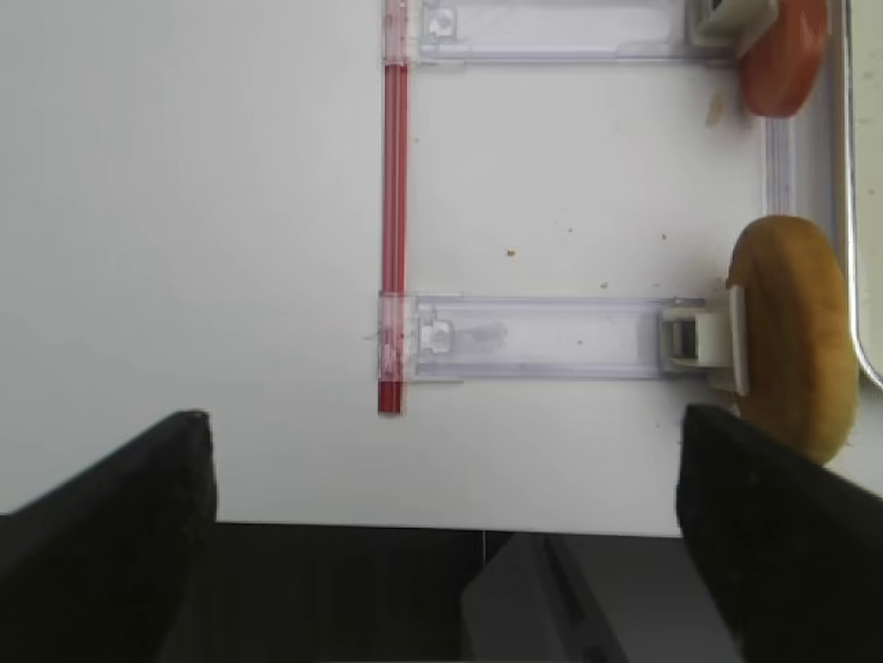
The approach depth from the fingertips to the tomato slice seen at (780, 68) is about 0.156 m.
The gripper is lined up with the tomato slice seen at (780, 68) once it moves 0.122 m right and 0.058 m up.
